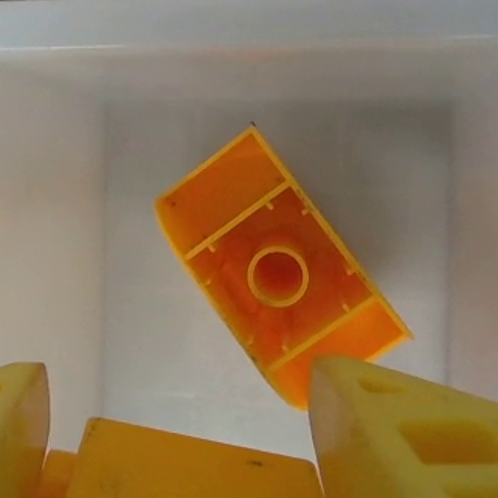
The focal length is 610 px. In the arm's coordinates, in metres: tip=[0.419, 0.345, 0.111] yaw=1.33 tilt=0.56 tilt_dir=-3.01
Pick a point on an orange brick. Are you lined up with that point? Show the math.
Orange brick: at (185, 494)
Spot straight below the gripper: (220, 333)
Error right in the image ≈ 0.001 m
Error up in the image ≈ -0.015 m
Image right, in the arm's axes = (cos(yaw), sin(yaw)) = (cos(1.33), sin(1.33)) = (0.238, 0.971)
Image up, in the arm's axes = (-sin(yaw), cos(yaw)) = (-0.971, 0.238)
Move = error right × image right + error up × image up = 0.001 × (0.238, 0.971) + (-0.015) × (-0.971, 0.238) = (0.015, -0.003) m
Target = tip + move = (0.419, 0.345) + (0.015, -0.003) = (0.434, 0.342) m
Distance to move = √(0.015² + (-0.003)²) = 0.015 m
Lined up (within 0.02 m)? 0.015 < 0.02, so yes
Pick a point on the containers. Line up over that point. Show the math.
Containers: at (295, 6)
Spot straight below the gripper: (220, 333)
Error right in the image ≈ 0.019 m
Error up in the image ≈ 0.060 m
Image right, in the arm's axes = (cos(yaw), sin(yaw)) = (cos(1.33), sin(1.33)) = (0.238, 0.971)
Image up, in the arm's axes = (-sin(yaw), cos(yaw)) = (-0.971, 0.238)
Move = error right × image right + error up × image up = 0.019 × (0.238, 0.971) + 0.060 × (-0.971, 0.238) = (-0.054, 0.033) m
Target = tip + move = (0.419, 0.345) + (-0.054, 0.033) = (0.365, 0.378) m
Distance to move = √((-0.054)² + 0.033²) = 0.063 m
Already lined up (within 0.02 m)? 0.063 ≥ 0.02, so no
